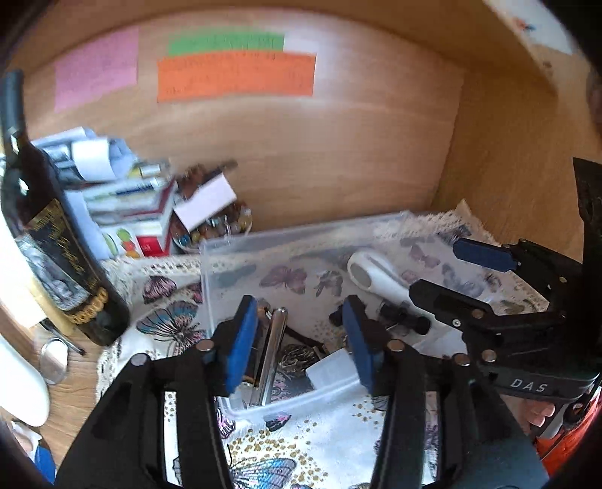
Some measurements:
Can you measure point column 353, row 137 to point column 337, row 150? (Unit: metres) 0.033 m
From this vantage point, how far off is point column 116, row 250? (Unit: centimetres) 19.2 cm
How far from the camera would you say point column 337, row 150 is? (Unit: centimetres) 33.6 cm
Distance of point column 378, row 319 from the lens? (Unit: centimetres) 23.3 cm
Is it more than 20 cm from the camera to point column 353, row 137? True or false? True
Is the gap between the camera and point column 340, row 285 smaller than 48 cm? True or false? True
